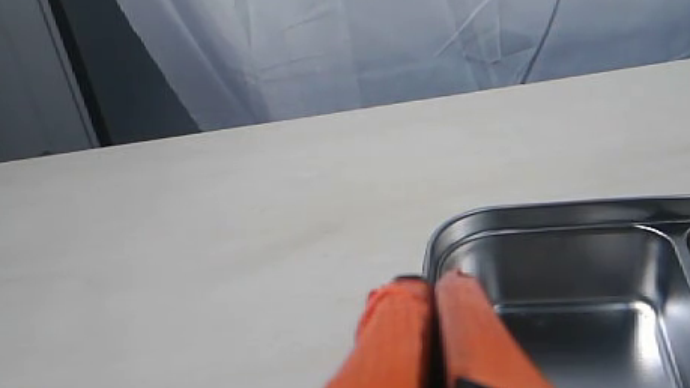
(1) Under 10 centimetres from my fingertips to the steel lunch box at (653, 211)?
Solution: no
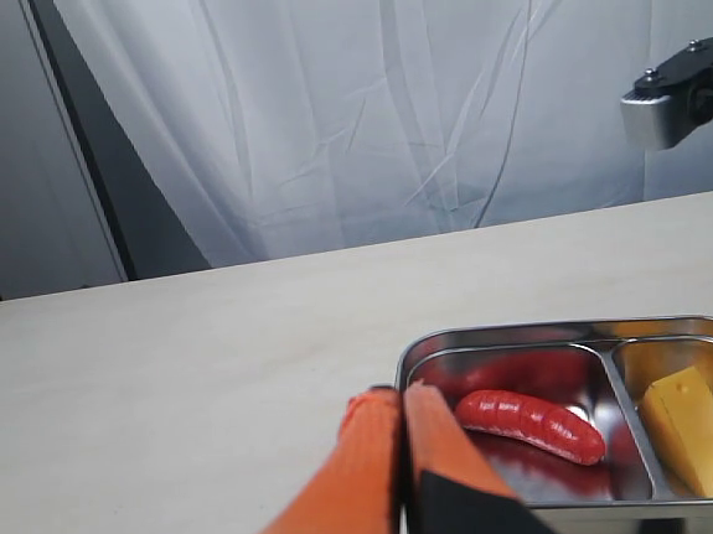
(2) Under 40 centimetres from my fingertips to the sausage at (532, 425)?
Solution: yes
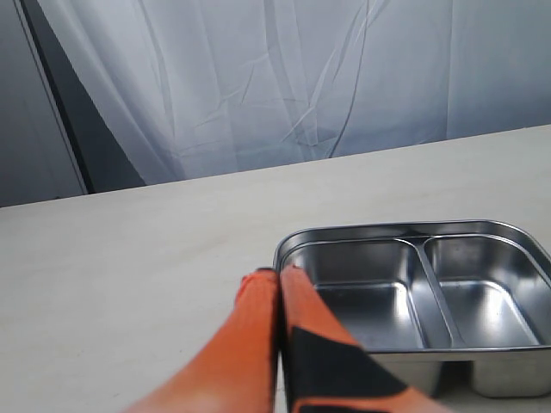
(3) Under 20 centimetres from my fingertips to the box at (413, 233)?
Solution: no
